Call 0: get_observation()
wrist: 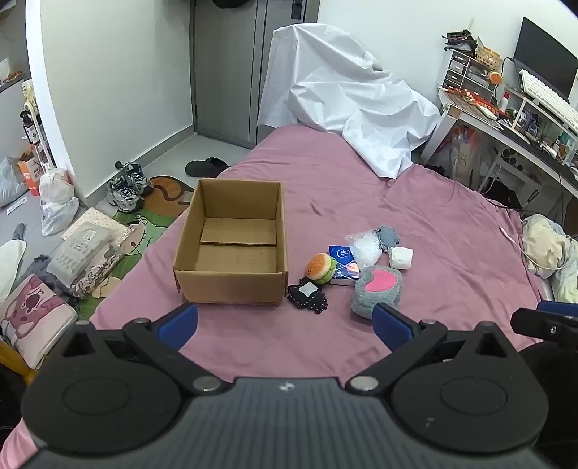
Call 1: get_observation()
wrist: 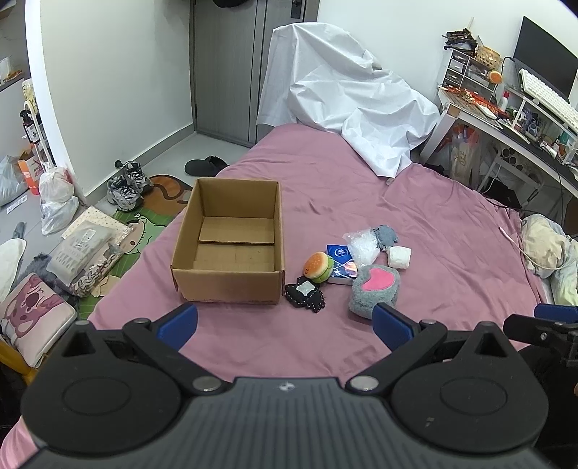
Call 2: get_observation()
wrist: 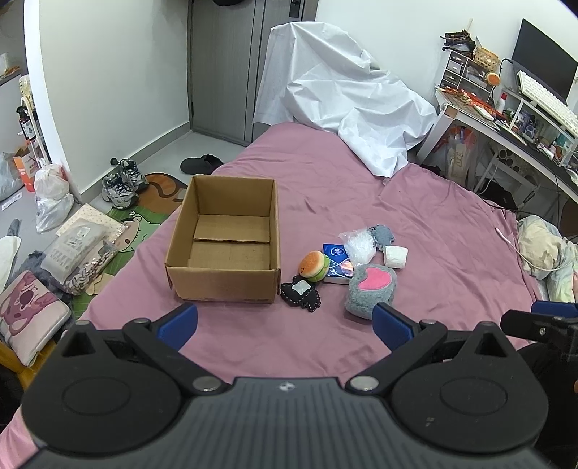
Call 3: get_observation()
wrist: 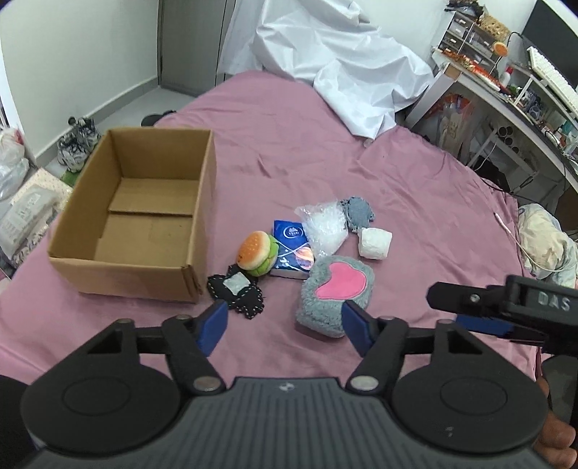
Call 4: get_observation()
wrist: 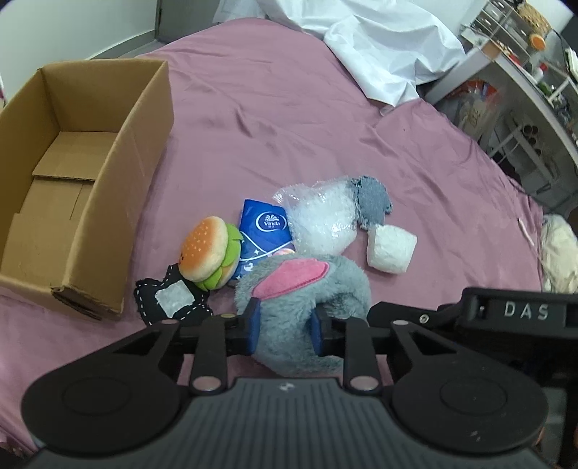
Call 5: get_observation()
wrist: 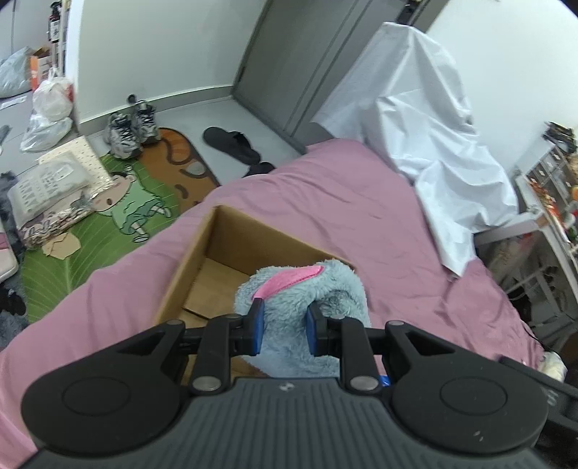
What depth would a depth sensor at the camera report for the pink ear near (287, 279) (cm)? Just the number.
14.4

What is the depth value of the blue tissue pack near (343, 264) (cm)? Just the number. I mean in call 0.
45.3

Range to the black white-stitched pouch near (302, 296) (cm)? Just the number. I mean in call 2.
41.2

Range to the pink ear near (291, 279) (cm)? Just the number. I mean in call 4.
14.3

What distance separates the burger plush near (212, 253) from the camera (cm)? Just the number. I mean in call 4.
16.6

